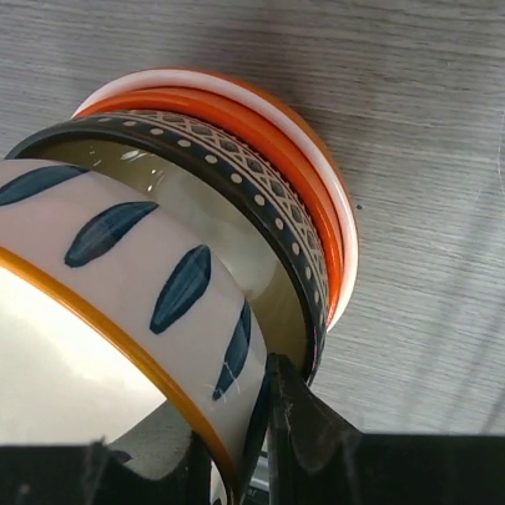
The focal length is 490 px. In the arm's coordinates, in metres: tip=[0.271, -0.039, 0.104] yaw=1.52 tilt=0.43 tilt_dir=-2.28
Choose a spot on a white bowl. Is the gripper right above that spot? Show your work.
White bowl: at (43, 312)
Going straight down, the gripper lands at: (315, 229)
Gap right in the image ≈ -0.065 m
Gap up in the image ≈ 0.008 m (measured parallel to the ground, though from here the point appears below the landing spot)
Image right, in the arm's axes = (cos(yaw), sin(yaw)) = (cos(1.52), sin(1.52)) = (0.051, 0.999)
Image up, in the arm's axes = (-sin(yaw), cos(yaw)) = (-0.999, 0.051)
Move = gap right × image right + gap up × image up = -0.065 × (0.051, 0.999) + 0.008 × (-0.999, 0.051) = (-0.011, -0.065) m
Goal = tip + move = (0.271, -0.039) + (-0.011, -0.065) = (0.260, -0.104) m
Distance to move = √((-0.011)² + (-0.065)²) = 0.066 m
Lined up (within 0.02 m)? 0.066 ≥ 0.02, so no
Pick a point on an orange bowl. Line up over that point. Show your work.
Orange bowl: at (292, 139)
Going straight down, the gripper lands at: (315, 229)
Gap right in the image ≈ -0.003 m
Gap up in the image ≈ 0.052 m
Image right, in the arm's axes = (cos(yaw), sin(yaw)) = (cos(1.52), sin(1.52)) = (0.051, 0.999)
Image up, in the arm's axes = (-sin(yaw), cos(yaw)) = (-0.999, 0.051)
Move = gap right × image right + gap up × image up = -0.003 × (0.051, 0.999) + 0.052 × (-0.999, 0.051) = (-0.052, 0.000) m
Goal = tip + move = (0.271, -0.039) + (-0.052, 0.000) = (0.219, -0.039) m
Distance to move = √((-0.052)² + 0.000²) = 0.052 m
Lined up before moving (within 0.02 m)? 0.052 ≥ 0.02, so no
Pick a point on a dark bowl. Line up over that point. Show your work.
Dark bowl: at (230, 162)
Going straight down, the gripper lands at: (315, 229)
Gap right in the image ≈ -0.011 m
Gap up in the image ≈ 0.055 m
Image right, in the arm's axes = (cos(yaw), sin(yaw)) = (cos(1.52), sin(1.52)) = (0.051, 0.999)
Image up, in the arm's axes = (-sin(yaw), cos(yaw)) = (-0.999, 0.051)
Move = gap right × image right + gap up × image up = -0.011 × (0.051, 0.999) + 0.055 × (-0.999, 0.051) = (-0.056, -0.008) m
Goal = tip + move = (0.271, -0.039) + (-0.056, -0.008) = (0.215, -0.047) m
Distance to move = √((-0.056)² + (-0.008)²) = 0.057 m
Lined up before moving (within 0.02 m)? 0.057 ≥ 0.02, so no
